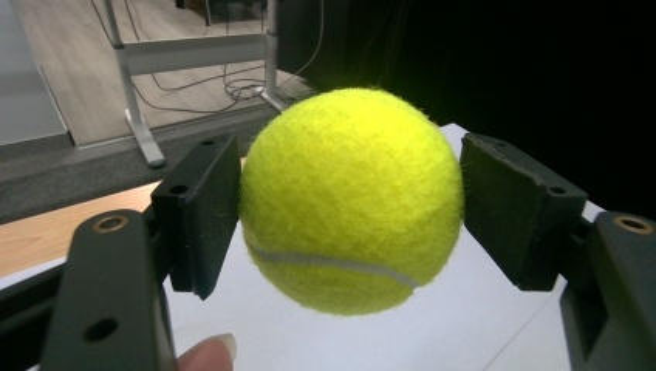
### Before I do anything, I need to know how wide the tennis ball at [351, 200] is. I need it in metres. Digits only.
0.055

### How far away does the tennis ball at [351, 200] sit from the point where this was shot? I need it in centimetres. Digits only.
6.8

